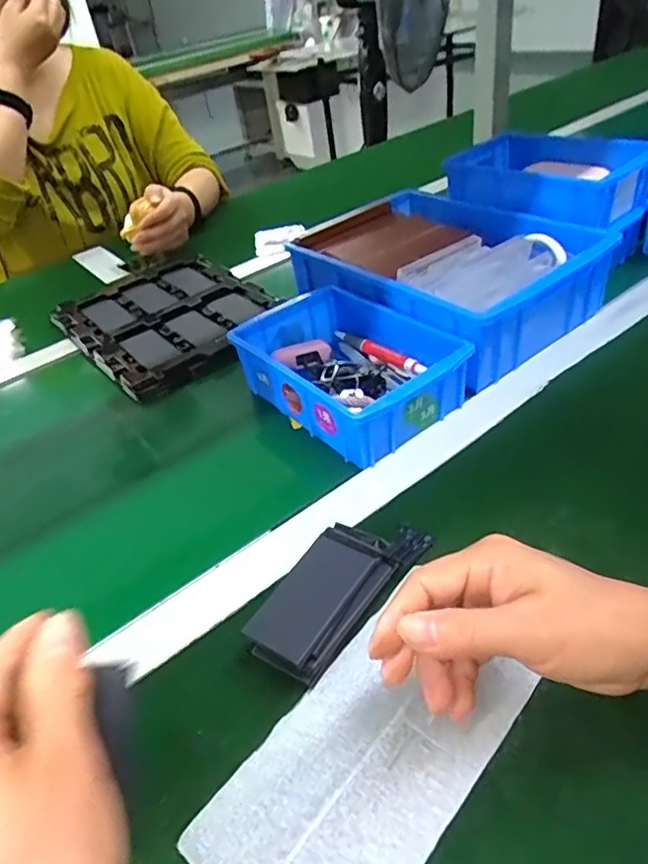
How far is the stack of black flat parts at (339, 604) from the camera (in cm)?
37.9
